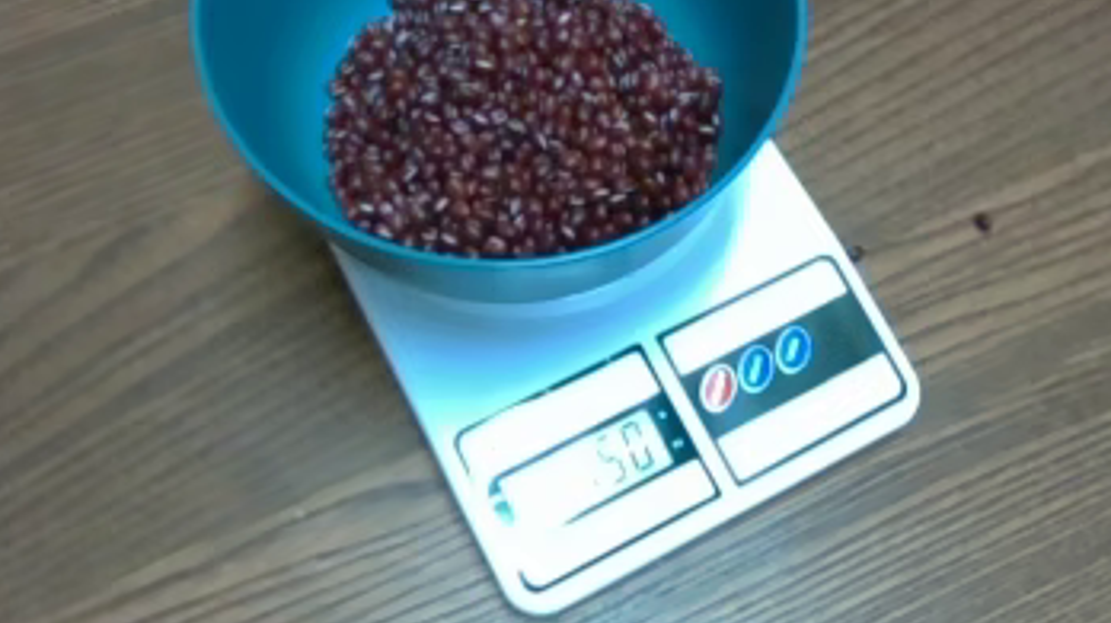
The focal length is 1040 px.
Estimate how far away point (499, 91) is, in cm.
32.8
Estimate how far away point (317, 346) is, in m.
0.354
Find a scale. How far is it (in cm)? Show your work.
Location: (633, 404)
Endpoints: (428, 443), (833, 240)
Size in the image = √((833 - 428)² + (443 - 240)²) = 453 px
Actual size ≈ 15.1 cm
Distance = focal length · actual size / size in the image = 1040 · 15.1 / 453 = 34.7 cm
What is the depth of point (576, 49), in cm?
33.5
